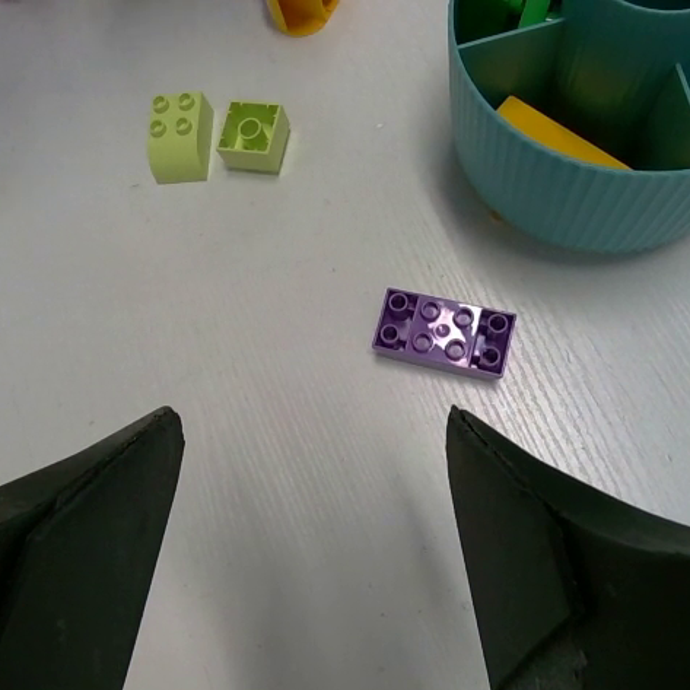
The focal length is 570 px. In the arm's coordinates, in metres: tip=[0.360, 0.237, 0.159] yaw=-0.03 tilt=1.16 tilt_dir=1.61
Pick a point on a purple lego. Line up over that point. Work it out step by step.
Purple lego: pixel (429, 331)
Spot straight below the gripper: (371, 465)
Gap right in the image ≈ 0.030 m
Gap up in the image ≈ 0.061 m
Image right, in the arm's axes = (cos(yaw), sin(yaw)) = (cos(-0.03), sin(-0.03)) = (1.000, -0.030)
Image up, in the arm's axes = (-sin(yaw), cos(yaw)) = (0.030, 1.000)
Move = gap right × image right + gap up × image up = 0.030 × (1.000, -0.030) + 0.061 × (0.030, 1.000) = (0.032, 0.060) m
Target = tip + move = (0.360, 0.237) + (0.032, 0.060) = (0.392, 0.297) m
Length of the move = √(0.032² + 0.060²) = 0.068 m
Lined up before the move (within 0.02 m)? 0.068 ≥ 0.02, so no
